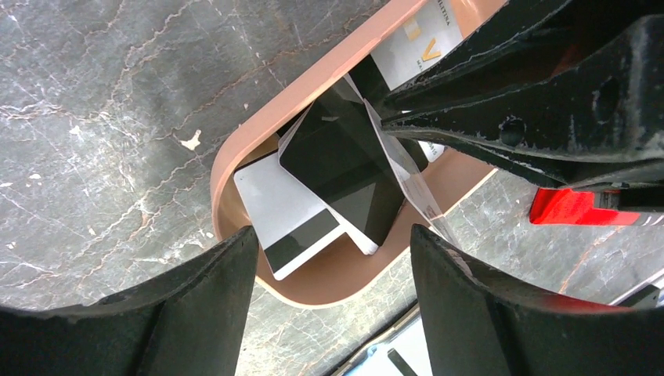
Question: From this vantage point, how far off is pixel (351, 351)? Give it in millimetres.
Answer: 261 mm

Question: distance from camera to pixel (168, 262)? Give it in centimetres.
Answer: 18.0 cm

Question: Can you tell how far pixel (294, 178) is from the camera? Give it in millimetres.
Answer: 162 mm

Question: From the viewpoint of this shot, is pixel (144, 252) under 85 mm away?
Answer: no

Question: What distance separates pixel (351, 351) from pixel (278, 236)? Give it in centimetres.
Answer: 15.8 cm

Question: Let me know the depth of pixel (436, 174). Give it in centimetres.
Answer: 21.7 cm

